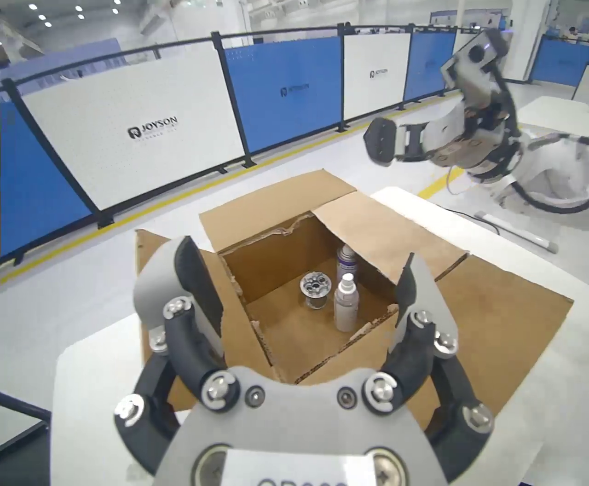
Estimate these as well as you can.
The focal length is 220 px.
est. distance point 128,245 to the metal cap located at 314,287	180.8 centimetres
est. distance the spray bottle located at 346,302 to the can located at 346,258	8.5 centimetres
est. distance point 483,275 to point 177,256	34.1 centimetres
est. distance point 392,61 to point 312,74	133.1 centimetres
